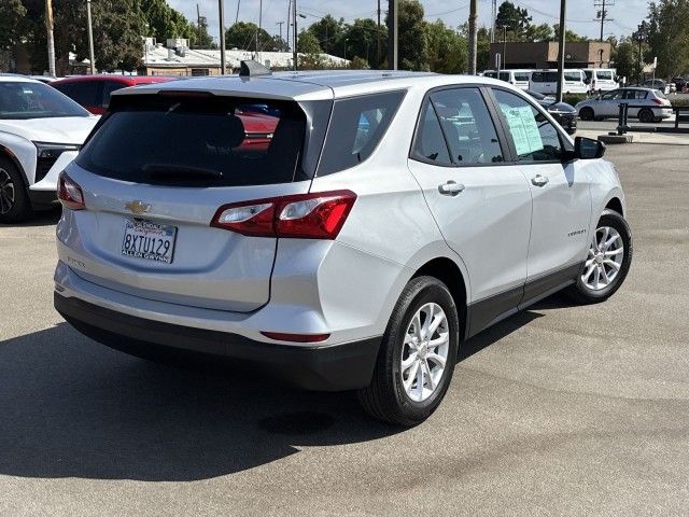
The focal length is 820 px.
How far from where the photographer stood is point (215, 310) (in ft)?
12.1

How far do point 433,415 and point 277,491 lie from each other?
115 centimetres

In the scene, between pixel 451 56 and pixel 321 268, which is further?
pixel 451 56

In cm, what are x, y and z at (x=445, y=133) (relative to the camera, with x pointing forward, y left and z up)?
(450, -55, 69)

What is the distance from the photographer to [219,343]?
3.64 metres

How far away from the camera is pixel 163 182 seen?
3834mm

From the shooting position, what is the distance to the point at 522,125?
5.36 metres

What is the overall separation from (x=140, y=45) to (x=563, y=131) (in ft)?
196

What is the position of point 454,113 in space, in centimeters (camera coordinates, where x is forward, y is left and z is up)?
(469, -63, 82)

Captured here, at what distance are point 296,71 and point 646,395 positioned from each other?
2.81 m

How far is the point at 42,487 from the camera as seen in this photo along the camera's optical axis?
11.8 feet

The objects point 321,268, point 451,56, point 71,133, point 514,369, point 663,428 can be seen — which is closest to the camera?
point 321,268

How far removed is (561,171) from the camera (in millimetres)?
5570

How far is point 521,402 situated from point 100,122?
278 centimetres

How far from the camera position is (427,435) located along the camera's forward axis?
4160 mm

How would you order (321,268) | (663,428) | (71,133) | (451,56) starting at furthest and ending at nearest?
1. (451,56)
2. (71,133)
3. (663,428)
4. (321,268)

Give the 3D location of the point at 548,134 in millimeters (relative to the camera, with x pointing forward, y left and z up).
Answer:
(5641, -1397, 851)

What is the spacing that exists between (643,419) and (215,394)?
2.34 m

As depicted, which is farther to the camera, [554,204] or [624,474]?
[554,204]

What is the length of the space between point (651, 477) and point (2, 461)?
2982 millimetres

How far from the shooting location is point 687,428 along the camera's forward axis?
4250 millimetres

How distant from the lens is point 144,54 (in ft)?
211

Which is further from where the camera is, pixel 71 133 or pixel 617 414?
pixel 71 133
